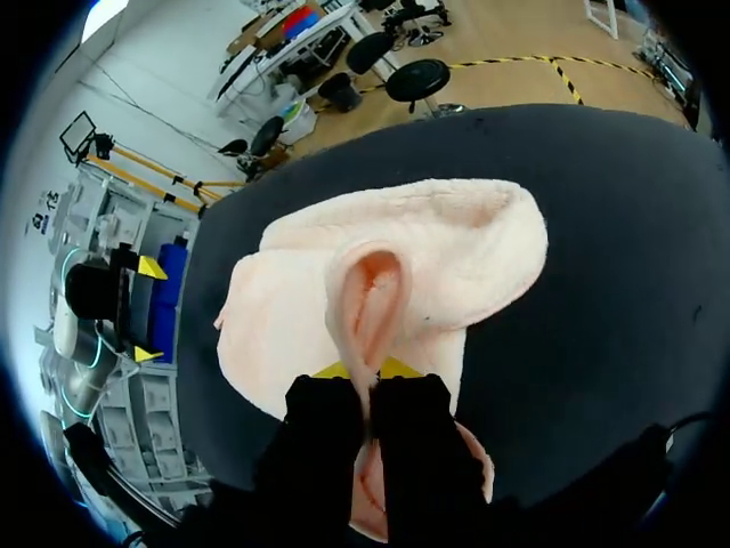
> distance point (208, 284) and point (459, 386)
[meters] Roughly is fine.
The distance is about 0.48 meters.
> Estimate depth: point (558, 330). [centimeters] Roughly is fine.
Looks like 12 centimeters.
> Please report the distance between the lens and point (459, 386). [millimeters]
I'd estimate 148 millimeters.
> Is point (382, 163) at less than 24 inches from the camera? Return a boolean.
True
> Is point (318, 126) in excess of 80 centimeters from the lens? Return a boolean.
True
